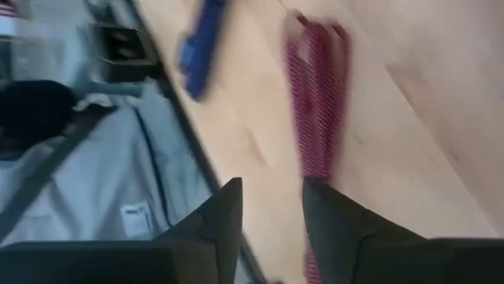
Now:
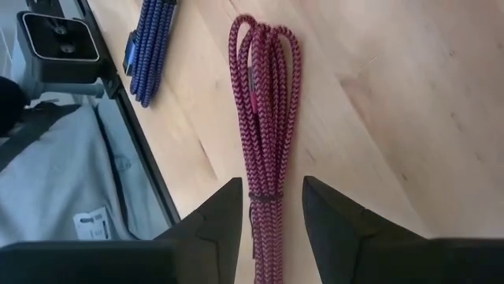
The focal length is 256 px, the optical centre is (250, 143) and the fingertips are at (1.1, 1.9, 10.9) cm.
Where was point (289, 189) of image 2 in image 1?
[339, 170]
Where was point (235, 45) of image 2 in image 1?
[292, 43]
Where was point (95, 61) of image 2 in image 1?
[150, 62]
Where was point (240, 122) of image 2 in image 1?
[295, 111]
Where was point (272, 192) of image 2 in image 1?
[323, 173]
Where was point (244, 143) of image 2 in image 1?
[297, 130]
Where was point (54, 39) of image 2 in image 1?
[118, 44]
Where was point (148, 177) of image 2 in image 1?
[197, 168]
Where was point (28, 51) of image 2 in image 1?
[94, 57]
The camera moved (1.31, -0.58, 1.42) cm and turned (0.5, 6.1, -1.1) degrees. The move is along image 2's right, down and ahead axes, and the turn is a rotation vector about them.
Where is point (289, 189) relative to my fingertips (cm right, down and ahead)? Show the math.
In image 1: (339, 170)
Lens distortion: small
Without the rotation = (339, 170) rotated by (-0.5, -6.1, 1.1) degrees = (309, 173)
Shift in x = 309 - 289 = 20 px
Pixels from centre = 309 - 250 = 59 px
Depth = (focal length * move right - pixels from centre * move ahead) / shift = (256 * 1.31 - 59 * 1.42) / 20 = (335.36 - 83.78) / 20 = 251.58 / 20 = 12.6 cm
Right of the camera = (x - centre x) * depth / focal length = (289 - 250) * 12.6 / 256 = 1.9 cm
Down from the camera = (y - centre y) * depth / focal length = (189 - 143) * 12.6 / 256 = 2.3 cm
Offset = (right, down, depth) - fingertips = (1.9, 2.3, 12.6) - (1.1, 1.9, 10.9) = (0.8, 0.4, 1.7) cm
Would the fingertips close on that exact spot? maybe
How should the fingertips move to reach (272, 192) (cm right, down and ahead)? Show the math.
In image 1: (323, 173)
Lens distortion: small
Without the rotation = (323, 173) rotated by (-0.5, -6.1, 1.1) degrees = (294, 176)
Shift in x = 294 - 272 = 22 px
Pixels from centre = 294 - 250 = 44 px
Depth = (focal length * move right - pixels from centre * move ahead) / shift = (256 * 1.31 - 44 * 1.42) / 22 = (335.36 - 62.48) / 22 = 272.88 / 22 = 12.4 cm
Right of the camera = (x - centre x) * depth / focal length = (272 - 250) * 12.4 / 256 = 1.1 cm
Down from the camera = (y - centre y) * depth / focal length = (192 - 143) * 12.4 / 256 = 2.4 cm
Offset = (right, down, depth) - fingertips = (1.1, 2.4, 12.4) - (1.1, 1.9, 10.9) = (0.0, 0.5, 1.5) cm
Would the fingertips close on that exact spot? maybe
